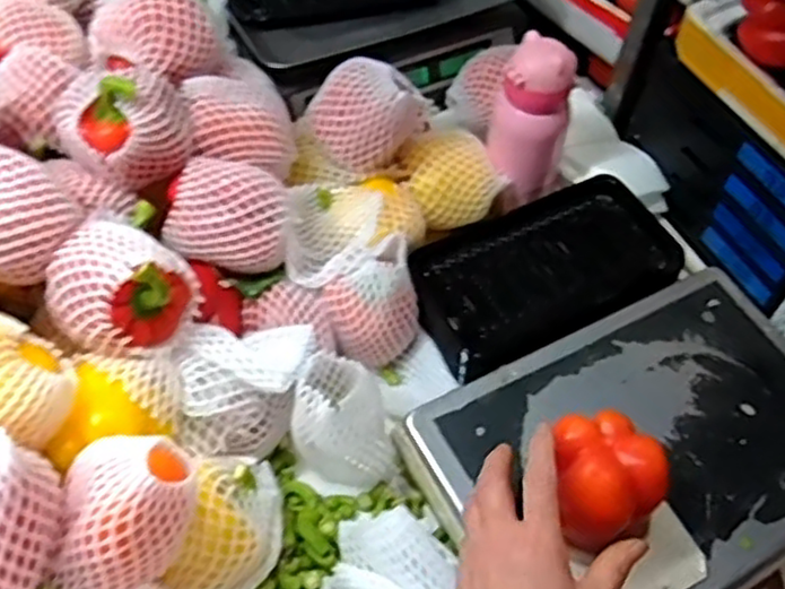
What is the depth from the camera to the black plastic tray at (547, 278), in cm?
73.2
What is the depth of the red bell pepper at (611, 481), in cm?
53.7
